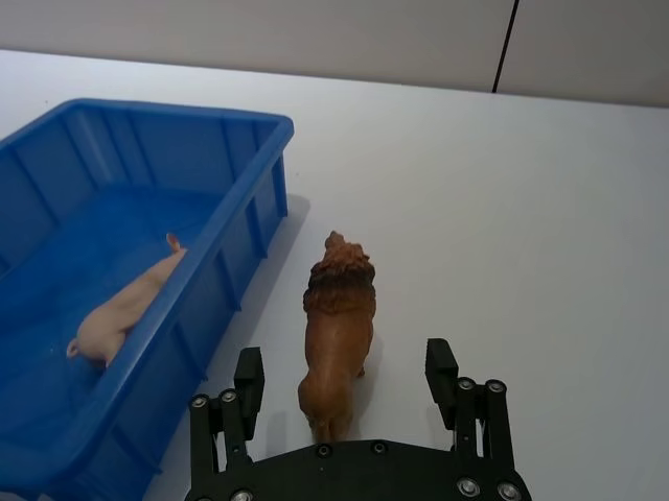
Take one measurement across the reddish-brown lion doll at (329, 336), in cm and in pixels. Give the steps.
Real span ≈ 3.0 cm
Edge pixels: (305, 335), (372, 339)
Span in the image = √((372 - 305)² + (339 - 335)²) = 67 px
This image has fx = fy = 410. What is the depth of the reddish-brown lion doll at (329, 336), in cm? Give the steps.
Depth = focal length × real span / span in the image = 410 × 3.0 / 67 = 18.4 cm
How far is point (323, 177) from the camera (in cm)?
35.6
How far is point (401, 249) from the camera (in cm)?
29.0
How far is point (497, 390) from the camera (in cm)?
14.6
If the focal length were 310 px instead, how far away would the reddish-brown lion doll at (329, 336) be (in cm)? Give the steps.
Depth = focal length × real span / span in the image = 310 × 3.0 / 67 = 13.9 cm
